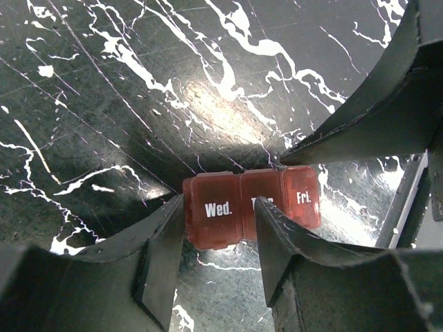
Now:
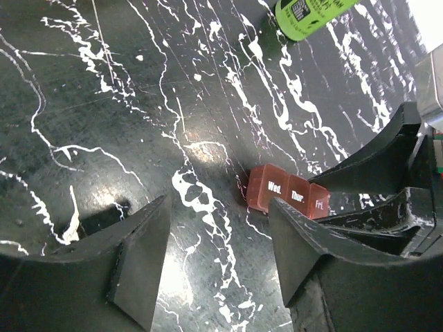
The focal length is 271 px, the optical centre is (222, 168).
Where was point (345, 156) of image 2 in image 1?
[344, 103]
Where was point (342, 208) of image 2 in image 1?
[351, 180]
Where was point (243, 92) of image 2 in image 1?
[142, 66]
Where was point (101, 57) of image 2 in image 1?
out of view
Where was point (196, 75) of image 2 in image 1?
[42, 69]
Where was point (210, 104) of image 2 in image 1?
[84, 108]
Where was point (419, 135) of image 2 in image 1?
out of view
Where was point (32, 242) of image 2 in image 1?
out of view
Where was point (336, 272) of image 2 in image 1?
on the gripper
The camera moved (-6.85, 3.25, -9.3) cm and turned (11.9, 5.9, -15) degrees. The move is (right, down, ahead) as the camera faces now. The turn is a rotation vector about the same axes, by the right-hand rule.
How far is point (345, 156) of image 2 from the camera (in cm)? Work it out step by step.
In image 1: (344, 103)
Lens distortion: small
Corrected for the turn = (344, 103) rotated by (-11.9, -5.9, 15) degrees = (315, 189)
Shift in y = 189 − 156 = 33 px
Pixels from centre = 189 − 168 = 21 px
Depth = (focal length × move down − pixels from centre × move ahead) ÷ shift = (271 × 3.25 − 21 × (-9.3)) ÷ 33 = (880.75 − (-195.3)) ÷ 33 = 1076.05 ÷ 33 = 32.6 cm
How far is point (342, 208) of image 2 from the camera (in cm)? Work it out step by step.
In image 1: (351, 180)
Lens distortion: small
Corrected for the turn = (351, 180) rotated by (-11.9, -5.9, 15) degrees = (308, 265)
Shift in y = 265 − 208 = 57 px
Pixels from centre = 265 − 168 = 97 px
Depth = (focal length × move down − pixels from centre × move ahead) ÷ shift = (271 × 3.25 − 97 × (-9.3)) ÷ 57 = (880.75 − (-902.1)) ÷ 57 = 1782.85 ÷ 57 = 31.3 cm
